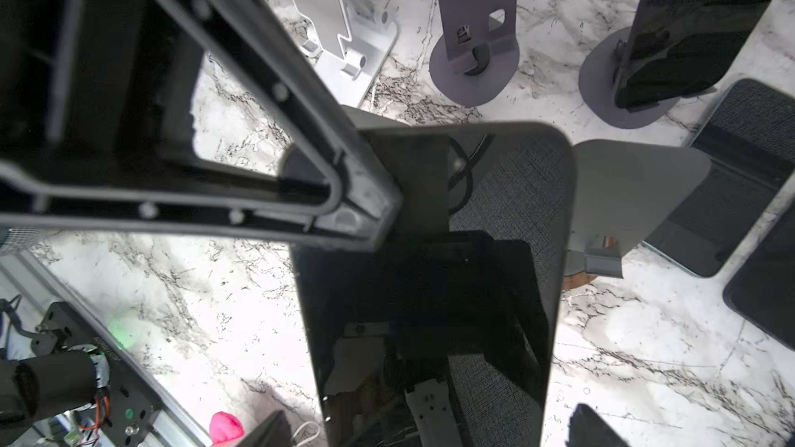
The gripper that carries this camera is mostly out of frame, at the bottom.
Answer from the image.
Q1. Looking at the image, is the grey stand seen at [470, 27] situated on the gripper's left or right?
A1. right

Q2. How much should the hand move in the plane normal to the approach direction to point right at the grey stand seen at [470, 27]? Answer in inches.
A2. right: 1.7, then up: 5.0

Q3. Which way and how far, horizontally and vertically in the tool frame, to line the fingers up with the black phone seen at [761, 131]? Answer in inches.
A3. right: 10.8, then up: 2.3

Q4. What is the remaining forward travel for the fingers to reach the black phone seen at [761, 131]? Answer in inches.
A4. 7.7

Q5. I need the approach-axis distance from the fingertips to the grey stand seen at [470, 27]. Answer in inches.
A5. 9.1

